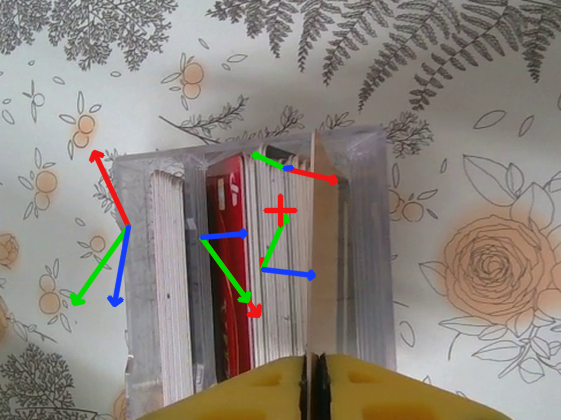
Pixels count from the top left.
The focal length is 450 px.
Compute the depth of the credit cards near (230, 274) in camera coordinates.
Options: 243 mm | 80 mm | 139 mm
139 mm
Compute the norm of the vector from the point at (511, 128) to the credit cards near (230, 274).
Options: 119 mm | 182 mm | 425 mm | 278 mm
119 mm
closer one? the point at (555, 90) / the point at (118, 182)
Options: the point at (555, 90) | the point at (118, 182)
the point at (555, 90)
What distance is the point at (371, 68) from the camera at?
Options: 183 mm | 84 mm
183 mm
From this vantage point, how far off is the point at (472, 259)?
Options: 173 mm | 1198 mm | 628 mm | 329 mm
173 mm
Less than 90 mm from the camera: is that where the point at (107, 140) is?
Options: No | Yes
No
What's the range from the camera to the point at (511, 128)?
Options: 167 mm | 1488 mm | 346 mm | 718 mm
167 mm
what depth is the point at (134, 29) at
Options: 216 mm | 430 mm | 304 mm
216 mm
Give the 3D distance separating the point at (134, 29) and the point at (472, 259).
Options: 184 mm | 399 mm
184 mm
